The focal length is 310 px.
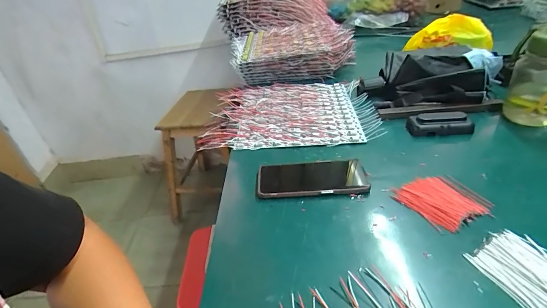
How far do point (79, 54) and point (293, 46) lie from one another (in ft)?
3.90

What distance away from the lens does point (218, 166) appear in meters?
1.79

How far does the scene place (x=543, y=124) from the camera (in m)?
0.53

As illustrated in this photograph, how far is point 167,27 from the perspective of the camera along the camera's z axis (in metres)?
1.36

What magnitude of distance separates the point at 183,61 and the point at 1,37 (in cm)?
81.9

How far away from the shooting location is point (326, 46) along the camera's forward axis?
808mm

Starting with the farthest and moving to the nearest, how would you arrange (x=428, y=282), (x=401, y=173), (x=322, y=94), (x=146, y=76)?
(x=146, y=76), (x=322, y=94), (x=401, y=173), (x=428, y=282)

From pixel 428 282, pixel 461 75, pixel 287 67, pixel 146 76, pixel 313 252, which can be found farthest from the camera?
pixel 146 76

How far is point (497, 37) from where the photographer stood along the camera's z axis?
1175 millimetres

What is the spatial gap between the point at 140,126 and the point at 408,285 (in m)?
1.70

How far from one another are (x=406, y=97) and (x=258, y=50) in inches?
17.02

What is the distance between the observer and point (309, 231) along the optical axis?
1.330ft

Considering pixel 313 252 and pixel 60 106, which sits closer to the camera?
pixel 313 252

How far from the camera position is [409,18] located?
3.400ft

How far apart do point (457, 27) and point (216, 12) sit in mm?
790

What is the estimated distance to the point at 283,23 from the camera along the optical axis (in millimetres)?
1111

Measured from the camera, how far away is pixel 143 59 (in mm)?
1489

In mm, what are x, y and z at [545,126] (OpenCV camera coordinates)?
(459, -46, 531)

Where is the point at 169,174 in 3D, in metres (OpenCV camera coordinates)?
(-0.441, 0.086, 1.337)

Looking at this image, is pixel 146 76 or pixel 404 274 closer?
pixel 404 274

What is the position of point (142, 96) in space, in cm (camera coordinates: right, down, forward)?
(-68.1, -29.9, 163.0)

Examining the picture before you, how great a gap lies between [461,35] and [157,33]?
1.19m

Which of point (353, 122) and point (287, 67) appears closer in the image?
point (353, 122)
